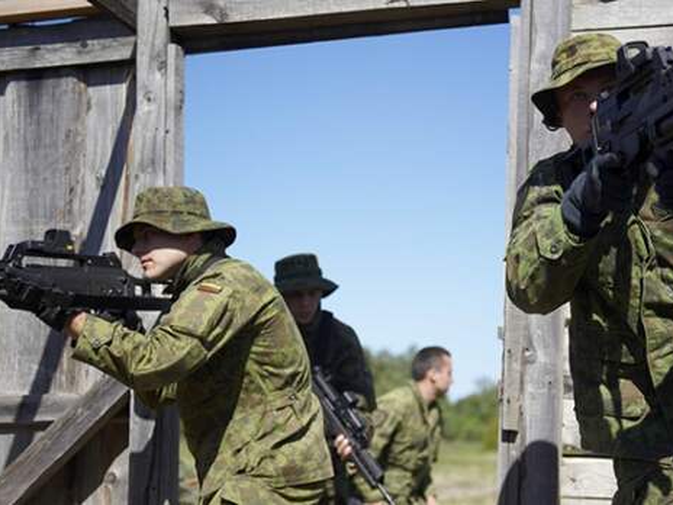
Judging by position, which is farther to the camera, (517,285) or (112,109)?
(112,109)

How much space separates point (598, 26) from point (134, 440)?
2916mm

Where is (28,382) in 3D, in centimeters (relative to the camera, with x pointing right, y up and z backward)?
(-158, -67, -607)

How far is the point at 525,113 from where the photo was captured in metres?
5.09

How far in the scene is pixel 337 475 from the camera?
6.98 metres

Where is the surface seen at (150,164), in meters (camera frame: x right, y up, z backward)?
(-0.92, 0.43, -5.81)

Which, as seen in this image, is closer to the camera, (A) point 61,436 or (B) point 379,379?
(A) point 61,436

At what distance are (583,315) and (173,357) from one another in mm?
1619

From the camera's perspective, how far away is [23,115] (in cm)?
622

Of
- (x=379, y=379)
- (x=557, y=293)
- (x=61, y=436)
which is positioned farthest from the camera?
(x=379, y=379)

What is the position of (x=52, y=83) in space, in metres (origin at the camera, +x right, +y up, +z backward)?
(-1.48, 0.88, -6.16)

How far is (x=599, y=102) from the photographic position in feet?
10.3

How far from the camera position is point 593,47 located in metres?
3.44

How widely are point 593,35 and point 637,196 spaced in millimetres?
537

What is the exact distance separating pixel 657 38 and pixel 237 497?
2.58 m

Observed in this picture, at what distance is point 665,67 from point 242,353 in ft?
8.02

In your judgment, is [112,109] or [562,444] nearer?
[562,444]

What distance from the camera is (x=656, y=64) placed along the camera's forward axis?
110 inches

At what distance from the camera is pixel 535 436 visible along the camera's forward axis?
491cm

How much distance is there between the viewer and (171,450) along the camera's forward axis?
5.76m

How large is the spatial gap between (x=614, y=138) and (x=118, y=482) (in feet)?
12.2

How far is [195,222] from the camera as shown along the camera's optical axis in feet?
15.8

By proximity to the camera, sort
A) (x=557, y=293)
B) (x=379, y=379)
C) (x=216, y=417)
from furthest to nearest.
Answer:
(x=379, y=379), (x=216, y=417), (x=557, y=293)
